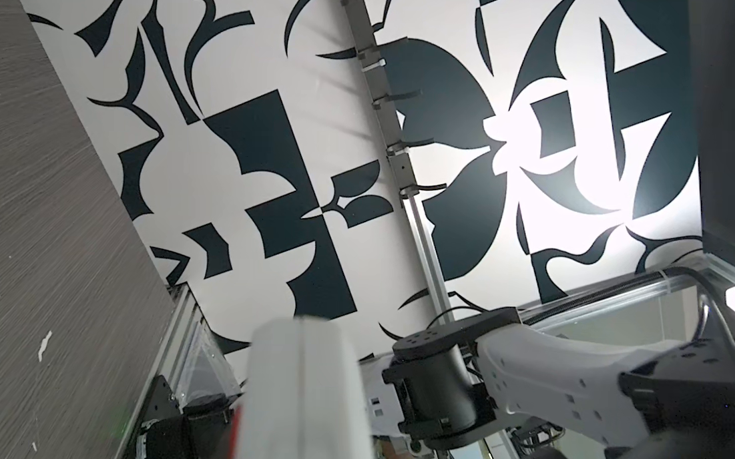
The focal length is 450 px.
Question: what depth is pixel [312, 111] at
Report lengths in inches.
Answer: approx. 28.5 inches

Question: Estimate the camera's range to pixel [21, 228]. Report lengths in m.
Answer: approx. 0.433 metres

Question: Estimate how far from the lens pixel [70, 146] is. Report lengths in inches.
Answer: approx. 21.9 inches

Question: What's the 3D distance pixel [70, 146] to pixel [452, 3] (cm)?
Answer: approx. 59.6 centimetres

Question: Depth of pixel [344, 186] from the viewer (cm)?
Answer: approx. 78.3 centimetres

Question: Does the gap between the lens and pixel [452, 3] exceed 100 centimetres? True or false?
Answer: false

